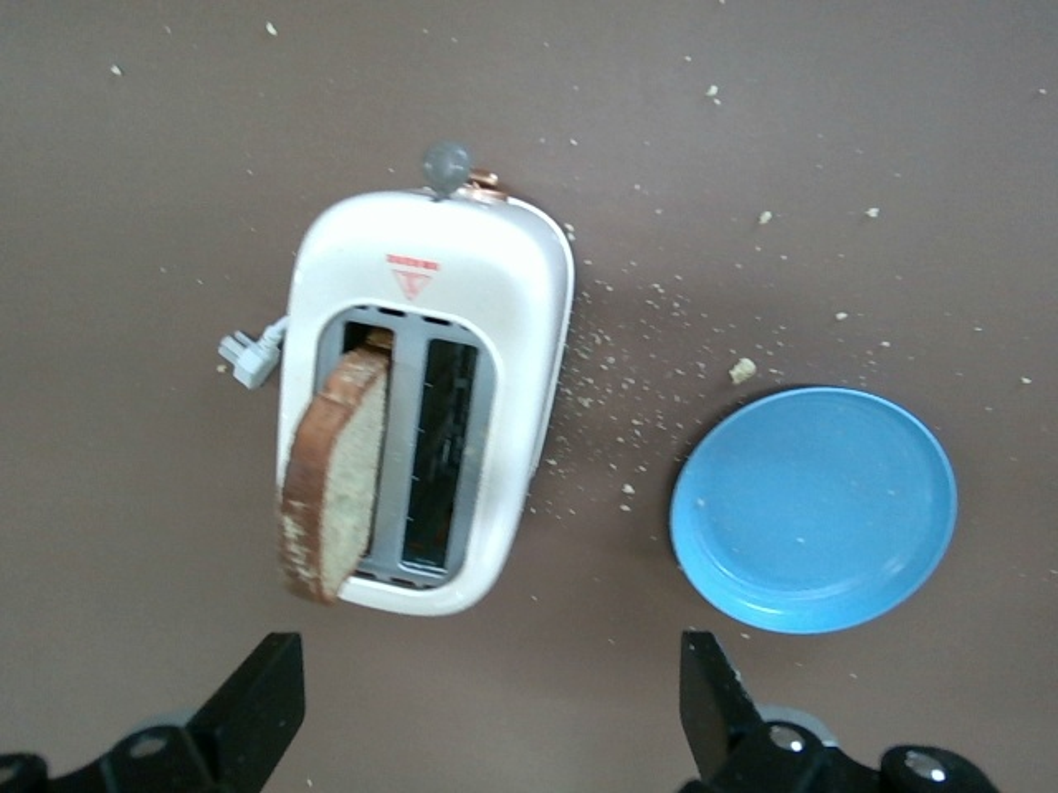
Looking at the blue plate, how wide is it in meters? Leave out the unit.
0.200
how far away is the white toaster from the camera in this shot
Give it in meters. Leave out the unit.
0.297
So how far away from us is the blue plate in this picture in meters? Leave out the unit.
0.477
Kindly provide the distance between the white toaster seen at (514, 331) and the blue plate seen at (814, 509). Give it in meters. Leave out the unit.
0.305
